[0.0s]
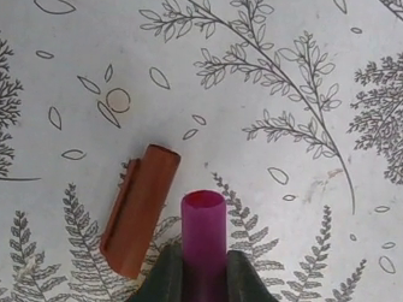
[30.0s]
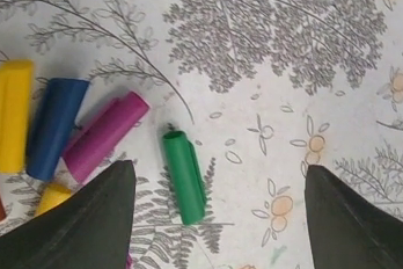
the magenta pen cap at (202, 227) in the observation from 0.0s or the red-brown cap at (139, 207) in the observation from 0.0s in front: magenta pen cap
